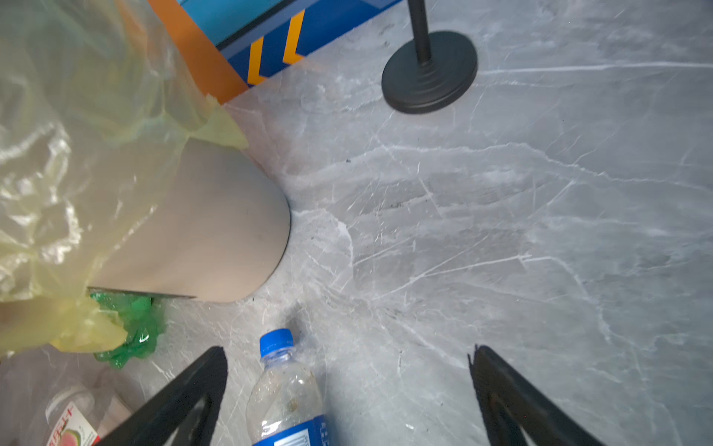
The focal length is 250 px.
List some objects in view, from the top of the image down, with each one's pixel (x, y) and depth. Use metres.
black stand: [429, 73], 0.296 m
beige trash bin: [221, 229], 0.220 m
green plastic bag: [141, 316], 0.323 m
clear plastic bottle: [285, 406], 0.191 m
clear plastic bottle: [78, 415], 0.281 m

